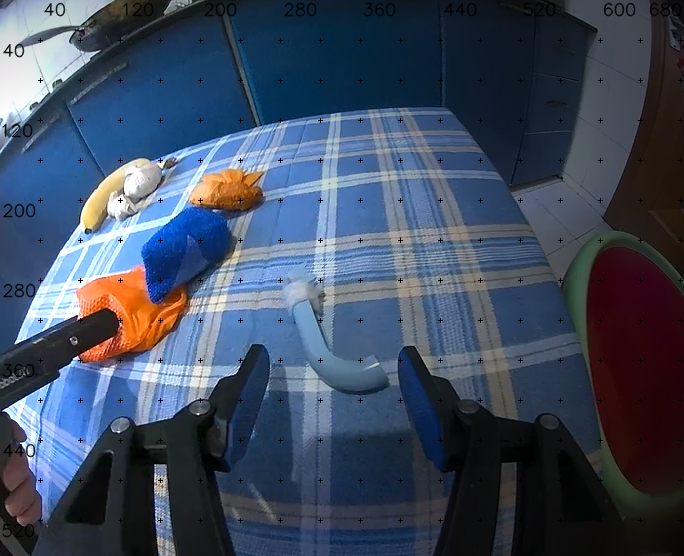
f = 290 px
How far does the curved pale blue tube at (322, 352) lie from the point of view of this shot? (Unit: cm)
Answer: 12.2 cm
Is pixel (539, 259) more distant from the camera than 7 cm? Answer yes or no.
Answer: Yes
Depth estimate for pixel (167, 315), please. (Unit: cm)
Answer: 15.6 cm
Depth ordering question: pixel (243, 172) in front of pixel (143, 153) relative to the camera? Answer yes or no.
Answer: Yes
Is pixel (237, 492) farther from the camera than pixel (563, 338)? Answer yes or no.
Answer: No
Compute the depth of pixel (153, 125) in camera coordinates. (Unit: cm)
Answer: 43.7 cm
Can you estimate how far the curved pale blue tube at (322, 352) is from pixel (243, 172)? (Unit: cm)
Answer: 19.7 cm
